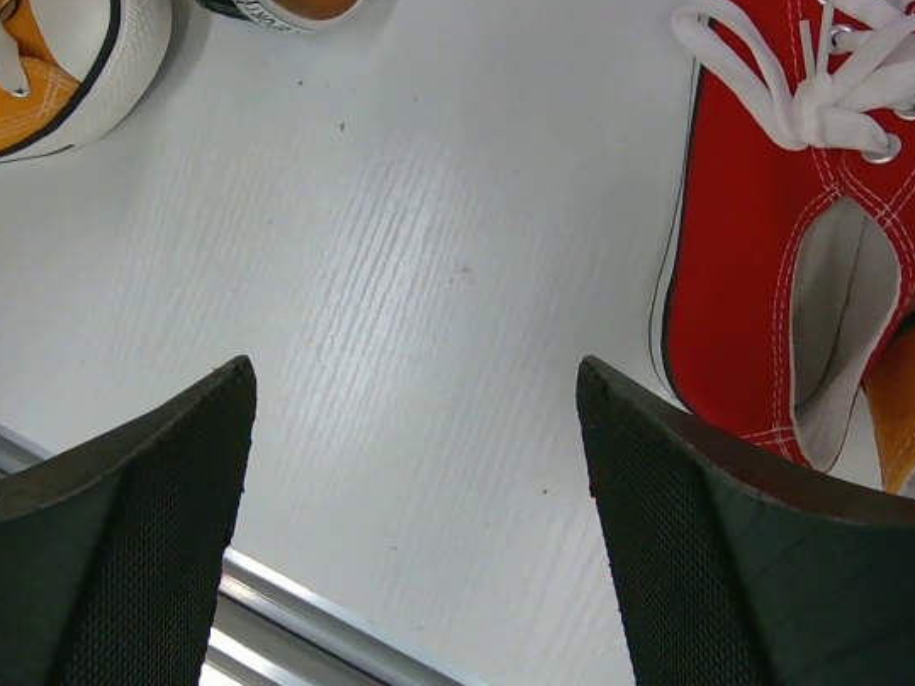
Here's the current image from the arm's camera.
To slide the orange shoe seen at (x=41, y=56) horizontally in the image until it touches the red shoe seen at (x=825, y=172), which way does the orange shoe seen at (x=41, y=56) move, left or right? Return JSON. -> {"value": "right"}
If the arm jogs its gripper a bit to the left in the camera image, does that move it away from or toward the red shoe seen at (x=825, y=172)? Return JSON. -> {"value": "away from"}
Is more or less of the orange shoe seen at (x=41, y=56) found on the photo's right half than on its left half? Return JSON. -> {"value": "less"}
